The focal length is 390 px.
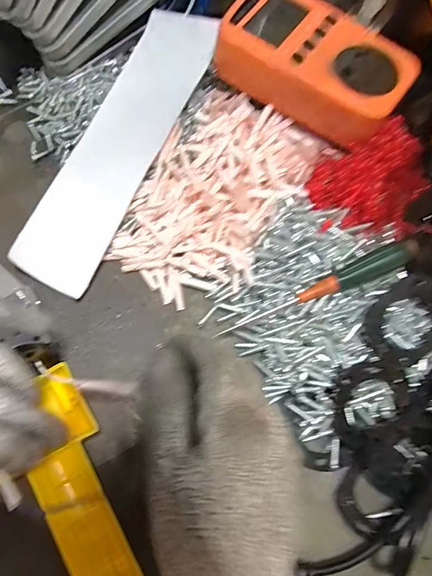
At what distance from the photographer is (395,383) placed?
26.9 centimetres

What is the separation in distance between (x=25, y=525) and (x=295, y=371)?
196 millimetres

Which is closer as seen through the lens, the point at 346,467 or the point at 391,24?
the point at 346,467

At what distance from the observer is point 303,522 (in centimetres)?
24.2

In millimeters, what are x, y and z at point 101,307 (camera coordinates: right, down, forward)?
(-83, 16, 270)

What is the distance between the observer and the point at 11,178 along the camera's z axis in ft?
0.964

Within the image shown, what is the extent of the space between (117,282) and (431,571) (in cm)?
27.8

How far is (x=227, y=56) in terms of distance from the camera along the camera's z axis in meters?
0.297

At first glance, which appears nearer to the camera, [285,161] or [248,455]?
[248,455]

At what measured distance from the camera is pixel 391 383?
269 millimetres

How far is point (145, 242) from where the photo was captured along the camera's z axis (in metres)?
0.285

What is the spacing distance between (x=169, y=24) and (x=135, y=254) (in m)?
0.174

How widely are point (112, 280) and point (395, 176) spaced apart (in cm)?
20.3

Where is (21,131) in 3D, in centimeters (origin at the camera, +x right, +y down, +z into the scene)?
(-15.4, -12.0, 30.6)

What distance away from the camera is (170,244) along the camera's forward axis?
28.6 cm

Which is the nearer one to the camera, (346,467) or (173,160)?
(346,467)

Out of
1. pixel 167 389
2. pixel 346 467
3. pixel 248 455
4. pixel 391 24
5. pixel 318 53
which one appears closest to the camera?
pixel 248 455

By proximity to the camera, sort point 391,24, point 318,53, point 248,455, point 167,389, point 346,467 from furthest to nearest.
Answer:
point 391,24
point 318,53
point 346,467
point 167,389
point 248,455

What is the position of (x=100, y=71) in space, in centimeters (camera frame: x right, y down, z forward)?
(-9.3, -16.6, 32.0)

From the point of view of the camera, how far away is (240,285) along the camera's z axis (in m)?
0.283

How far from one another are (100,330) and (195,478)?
0.453 feet

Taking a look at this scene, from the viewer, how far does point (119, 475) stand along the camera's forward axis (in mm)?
228

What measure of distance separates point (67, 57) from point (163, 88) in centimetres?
7.9
